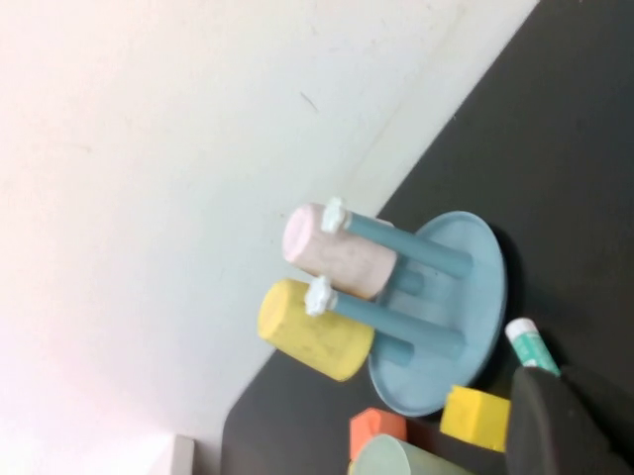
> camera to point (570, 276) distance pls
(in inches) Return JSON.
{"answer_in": 14.0}
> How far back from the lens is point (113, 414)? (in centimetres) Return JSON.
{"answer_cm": 74.0}
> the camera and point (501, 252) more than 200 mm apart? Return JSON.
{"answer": true}
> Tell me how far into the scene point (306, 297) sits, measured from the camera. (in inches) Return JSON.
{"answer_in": 15.7}
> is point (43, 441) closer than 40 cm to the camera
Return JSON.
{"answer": false}
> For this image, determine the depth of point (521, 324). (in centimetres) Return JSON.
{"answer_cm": 36.2}
